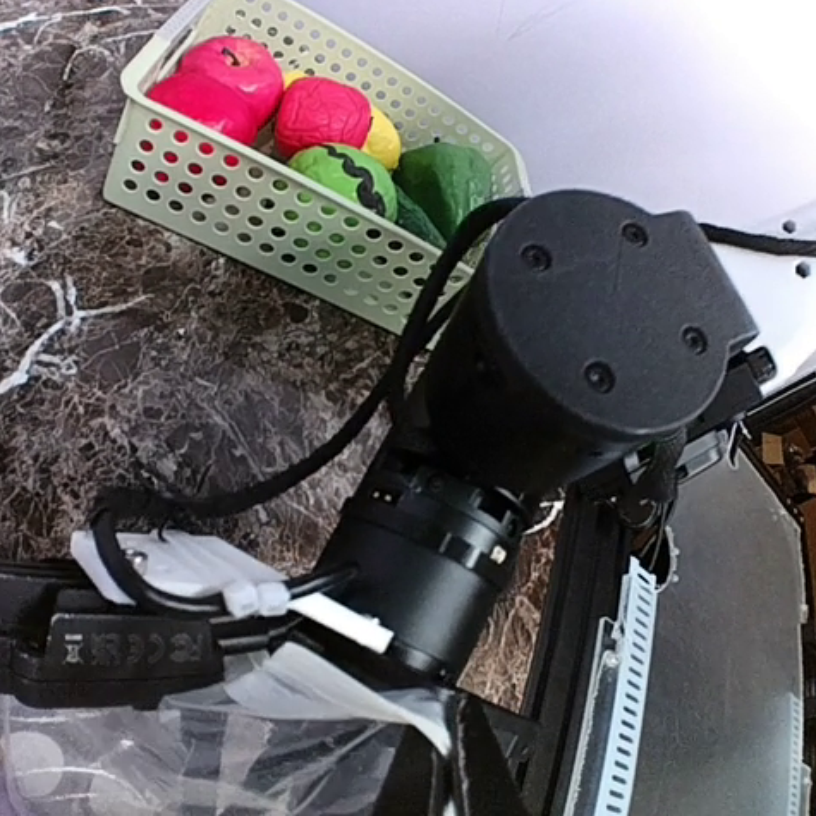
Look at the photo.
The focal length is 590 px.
- Across, is the round black motor housing near 596,327 bigger than 4 inches?
- no
- In this picture, how far from the camera is the red fruit near 241,64? (Unit: inches)
- about 12.6 inches
- Q: distance between the round black motor housing near 596,327 and the red fruit near 241,64? (Unit: inches)
- about 13.0 inches
